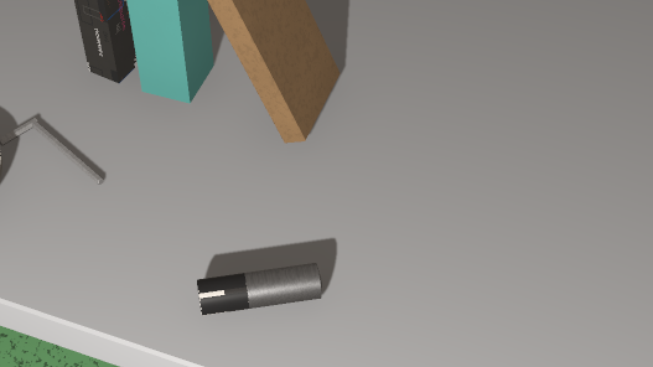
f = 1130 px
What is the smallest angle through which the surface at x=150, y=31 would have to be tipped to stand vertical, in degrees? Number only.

0

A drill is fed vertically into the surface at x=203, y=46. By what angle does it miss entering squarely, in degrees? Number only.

90

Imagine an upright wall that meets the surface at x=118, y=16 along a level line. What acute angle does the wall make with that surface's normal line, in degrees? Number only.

90

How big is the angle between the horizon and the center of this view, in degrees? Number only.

47

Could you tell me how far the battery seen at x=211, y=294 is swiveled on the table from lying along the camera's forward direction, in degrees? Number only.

79

